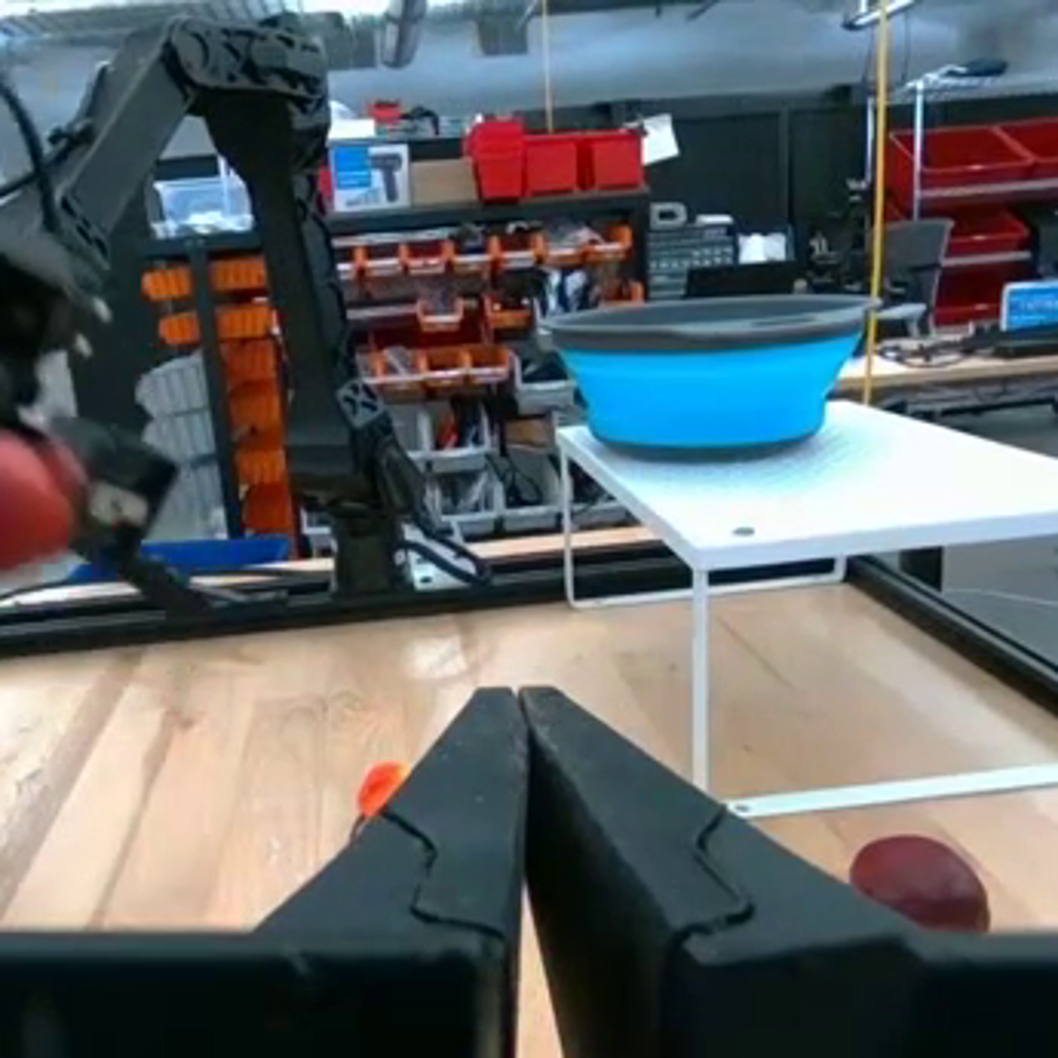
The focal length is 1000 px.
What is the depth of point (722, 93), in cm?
451.4
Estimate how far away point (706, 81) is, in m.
4.518
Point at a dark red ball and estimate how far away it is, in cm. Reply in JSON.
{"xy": [912, 872], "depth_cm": 35.3}
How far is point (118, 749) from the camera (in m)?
0.588
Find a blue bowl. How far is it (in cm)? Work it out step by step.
Position in the image: (706, 372)
Edges: (578, 385), (842, 365)
Apparent size = √((842 − 578)² + (385 − 365)²) = 265 px
Actual size ≈ 14.5 cm
Distance = focal length × actual size ÷ apparent size = 1000 × 14.5 ÷ 265 = 54.7 cm
